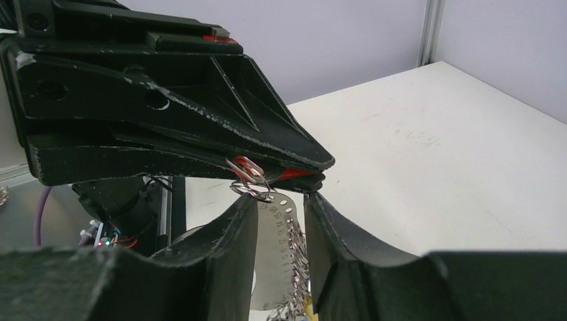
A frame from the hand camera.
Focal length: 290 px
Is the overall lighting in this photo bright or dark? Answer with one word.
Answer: Bright
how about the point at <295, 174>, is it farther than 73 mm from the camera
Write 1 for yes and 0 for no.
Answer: 1
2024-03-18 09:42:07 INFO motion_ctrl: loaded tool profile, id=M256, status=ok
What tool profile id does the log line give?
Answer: The tool profile id in the log line is M256.
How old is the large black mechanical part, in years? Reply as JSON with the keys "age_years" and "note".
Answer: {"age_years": null, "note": "The photo can't show how old the part is."}
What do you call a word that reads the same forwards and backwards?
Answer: A palindrome
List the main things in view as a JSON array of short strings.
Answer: ["black robot arm or gripper part", "dark gripper fingers", "pale flat surface", "pale wall", "purple cable"]
